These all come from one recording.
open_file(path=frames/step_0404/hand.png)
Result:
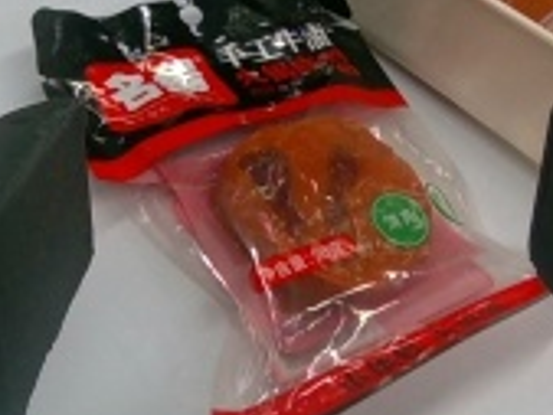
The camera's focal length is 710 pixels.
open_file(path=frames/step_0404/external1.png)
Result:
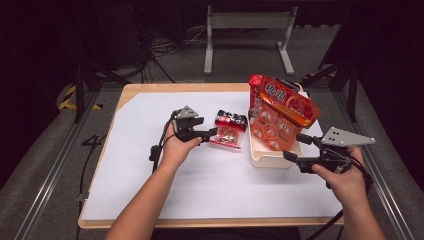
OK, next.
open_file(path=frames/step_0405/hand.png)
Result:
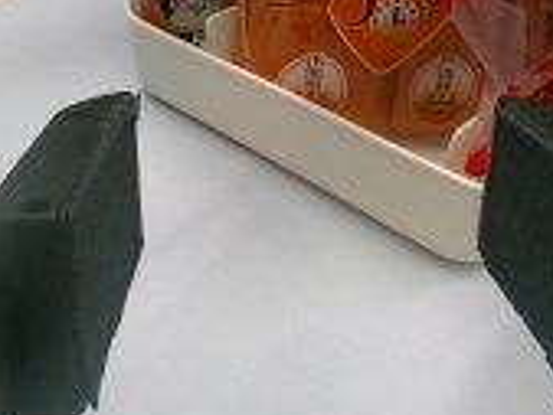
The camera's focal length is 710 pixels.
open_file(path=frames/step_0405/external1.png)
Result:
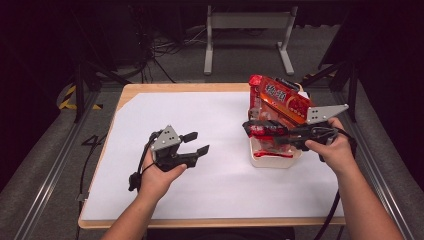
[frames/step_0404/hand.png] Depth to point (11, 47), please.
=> Approximately 23.8 cm.
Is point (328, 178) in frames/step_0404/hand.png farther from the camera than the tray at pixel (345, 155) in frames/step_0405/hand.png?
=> No.
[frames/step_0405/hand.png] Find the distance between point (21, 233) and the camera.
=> Approximately 7.4 cm.
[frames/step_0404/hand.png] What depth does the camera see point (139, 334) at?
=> Approximately 18.3 cm.
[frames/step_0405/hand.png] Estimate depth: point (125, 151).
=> Approximately 9.8 cm.
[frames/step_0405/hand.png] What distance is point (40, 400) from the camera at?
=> Approximately 8.3 cm.
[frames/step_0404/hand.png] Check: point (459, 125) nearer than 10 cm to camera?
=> No.
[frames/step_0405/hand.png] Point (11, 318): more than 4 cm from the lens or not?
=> Yes.
